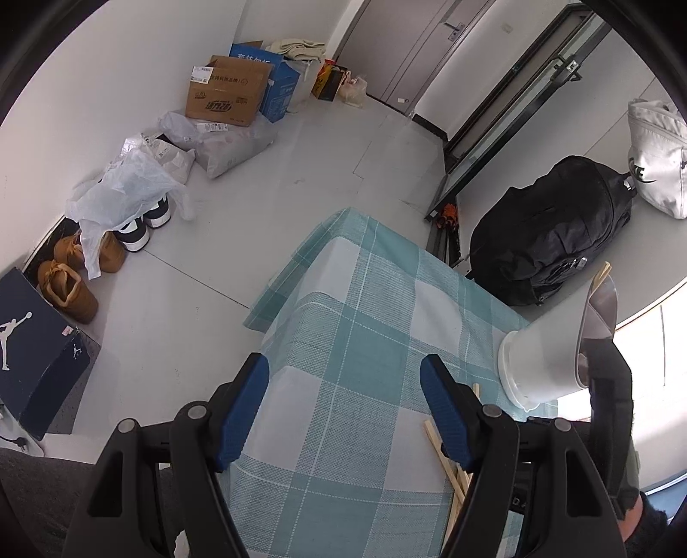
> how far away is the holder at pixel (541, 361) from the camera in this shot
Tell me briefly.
22.4cm.
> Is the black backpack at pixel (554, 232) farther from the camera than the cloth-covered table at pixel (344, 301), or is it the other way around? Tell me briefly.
Probably the black backpack.
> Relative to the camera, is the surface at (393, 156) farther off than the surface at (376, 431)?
Yes
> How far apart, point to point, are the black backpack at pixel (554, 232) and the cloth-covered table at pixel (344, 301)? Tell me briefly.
Looks like 46.3cm.
